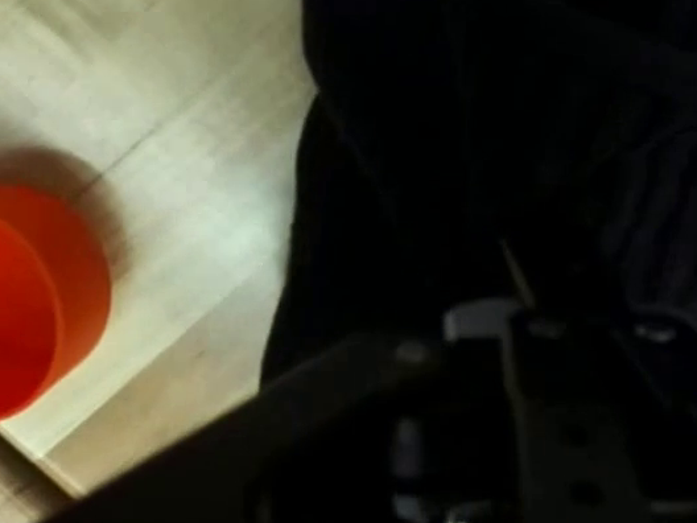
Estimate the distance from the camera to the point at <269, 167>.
approximately 29.6cm

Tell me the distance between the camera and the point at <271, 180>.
approximately 29.7cm

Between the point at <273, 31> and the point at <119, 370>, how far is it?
approximately 11.9cm

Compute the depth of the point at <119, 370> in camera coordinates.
approximately 31.6cm

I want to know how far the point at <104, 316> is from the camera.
approximately 28.5cm

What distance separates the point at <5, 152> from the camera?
approximately 29.2cm

